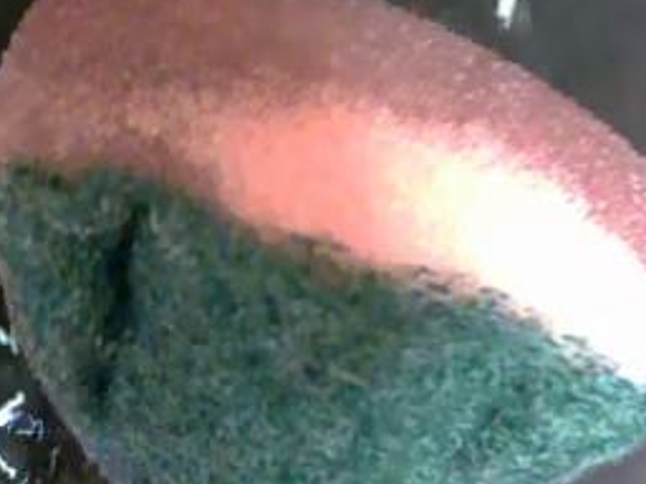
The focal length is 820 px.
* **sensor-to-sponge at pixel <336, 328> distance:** 7 cm
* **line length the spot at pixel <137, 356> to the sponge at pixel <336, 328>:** 2 cm
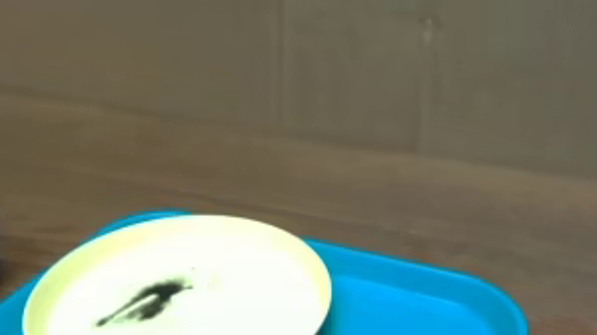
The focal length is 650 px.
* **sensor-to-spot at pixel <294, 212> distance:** 53 cm
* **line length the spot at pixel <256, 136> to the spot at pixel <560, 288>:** 35 cm
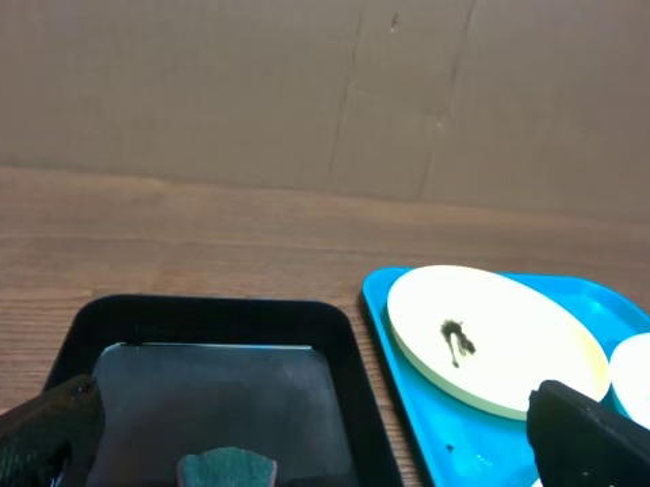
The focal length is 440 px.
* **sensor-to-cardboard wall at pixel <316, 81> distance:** 56 cm
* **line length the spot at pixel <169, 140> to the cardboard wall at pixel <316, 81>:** 20 cm
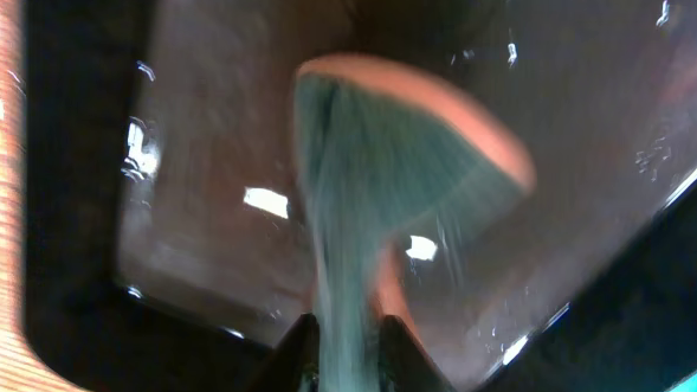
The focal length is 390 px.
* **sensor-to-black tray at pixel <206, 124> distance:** 13 cm
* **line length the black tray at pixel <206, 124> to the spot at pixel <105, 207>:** 5 cm
